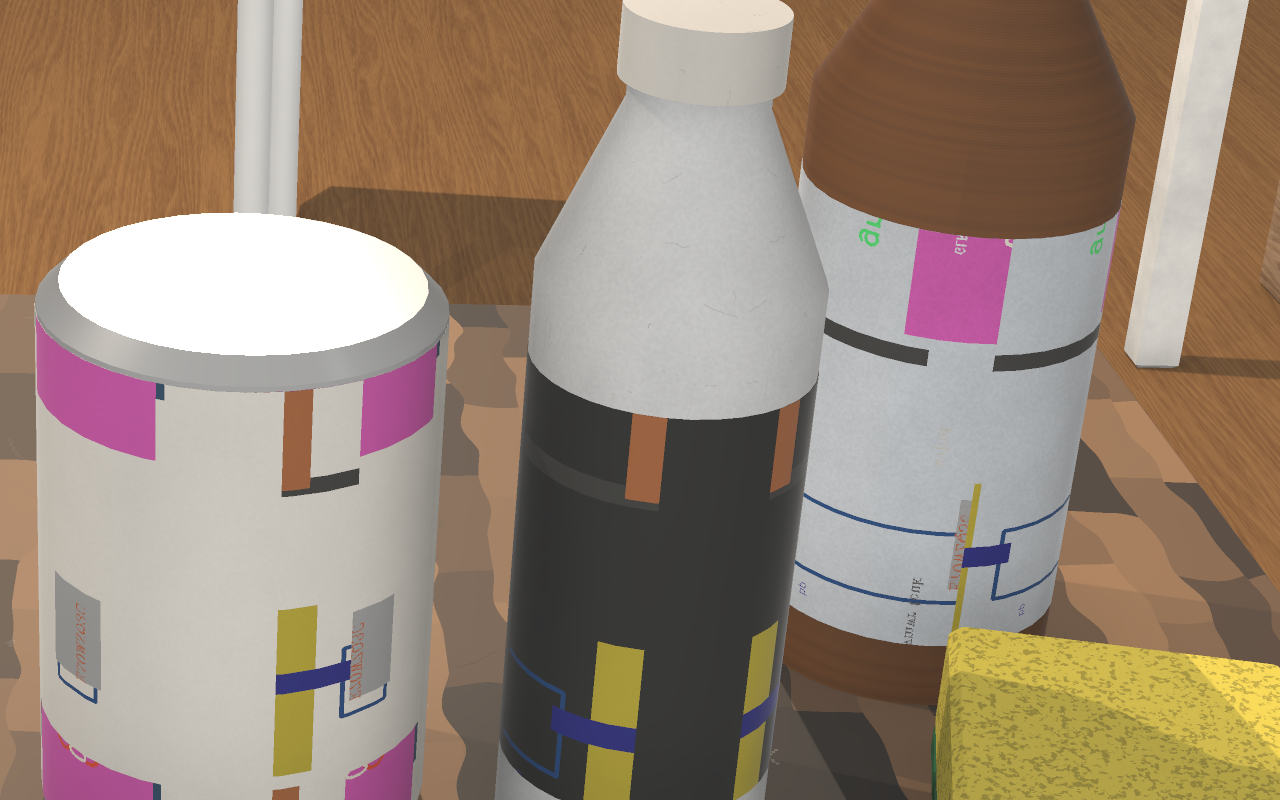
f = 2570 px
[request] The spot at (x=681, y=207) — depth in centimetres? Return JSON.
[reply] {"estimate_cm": 44.4}
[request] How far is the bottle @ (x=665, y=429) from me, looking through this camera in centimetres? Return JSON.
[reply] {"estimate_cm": 45.2}
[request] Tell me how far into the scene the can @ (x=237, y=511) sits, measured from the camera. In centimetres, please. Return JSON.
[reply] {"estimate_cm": 44.2}
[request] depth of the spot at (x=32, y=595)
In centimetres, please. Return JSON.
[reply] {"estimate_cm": 57.1}
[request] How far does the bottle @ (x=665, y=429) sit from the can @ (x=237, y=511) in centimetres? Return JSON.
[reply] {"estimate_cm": 7.6}
